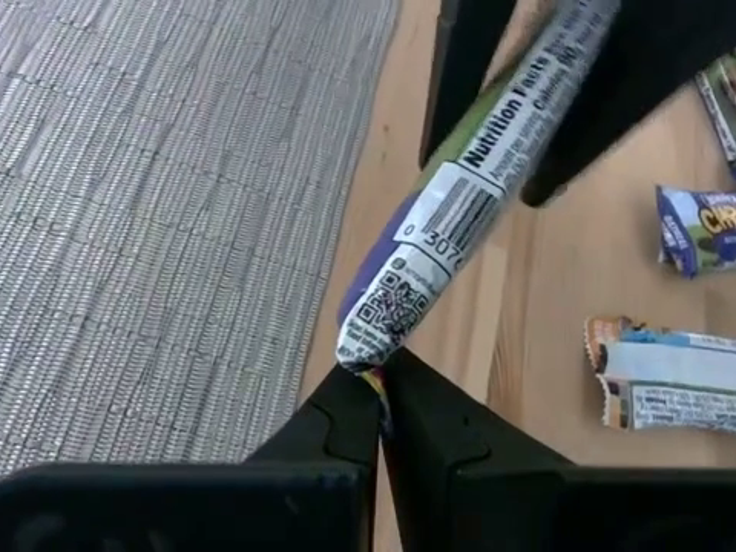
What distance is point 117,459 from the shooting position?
123 millimetres

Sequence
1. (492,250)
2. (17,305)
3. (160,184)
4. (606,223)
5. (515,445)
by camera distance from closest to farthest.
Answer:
(515,445)
(17,305)
(160,184)
(492,250)
(606,223)

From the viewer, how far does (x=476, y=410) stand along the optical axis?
74 mm

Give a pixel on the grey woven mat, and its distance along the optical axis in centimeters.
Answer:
(106,230), 13.9 centimeters

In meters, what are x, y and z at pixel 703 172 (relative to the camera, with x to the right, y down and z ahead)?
(0.158, -0.049, 0.244)

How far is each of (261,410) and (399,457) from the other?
0.069 m

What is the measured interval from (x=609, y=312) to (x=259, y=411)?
13.9cm

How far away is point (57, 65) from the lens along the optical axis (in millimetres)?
147

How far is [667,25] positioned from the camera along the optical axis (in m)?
0.100

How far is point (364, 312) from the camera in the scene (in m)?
0.085

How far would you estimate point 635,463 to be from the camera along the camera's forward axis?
18.1 centimetres

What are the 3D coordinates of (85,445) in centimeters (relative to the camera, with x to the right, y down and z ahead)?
(-7.2, 4.3, 12.1)

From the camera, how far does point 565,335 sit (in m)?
0.186

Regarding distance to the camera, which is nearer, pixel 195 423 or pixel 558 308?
pixel 195 423

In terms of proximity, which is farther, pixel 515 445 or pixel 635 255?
pixel 635 255

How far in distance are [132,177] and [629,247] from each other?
0.628 ft

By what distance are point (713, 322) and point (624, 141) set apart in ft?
0.285

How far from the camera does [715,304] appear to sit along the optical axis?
0.720 feet
